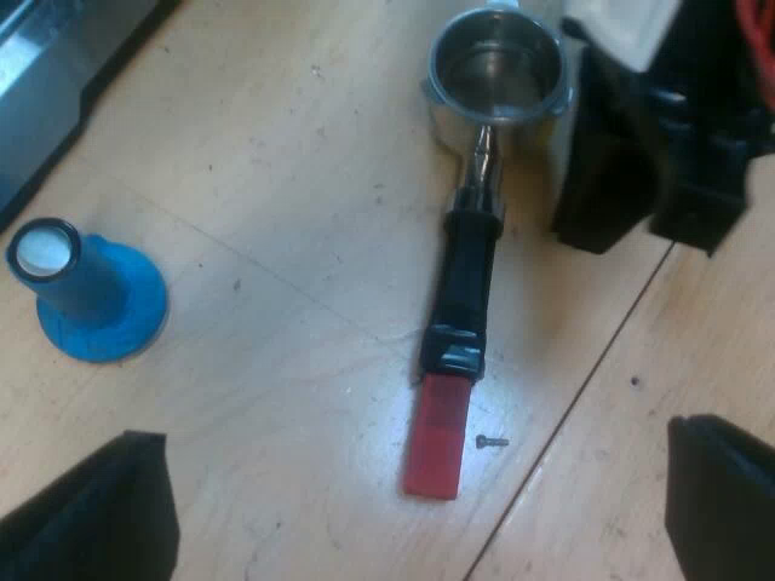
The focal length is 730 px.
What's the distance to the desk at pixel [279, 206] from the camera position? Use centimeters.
33.0 centimeters
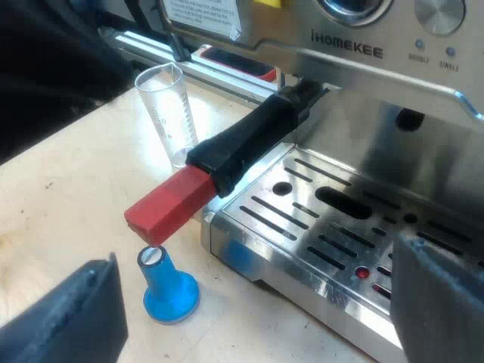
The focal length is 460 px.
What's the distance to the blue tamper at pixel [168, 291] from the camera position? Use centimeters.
39.9 centimeters
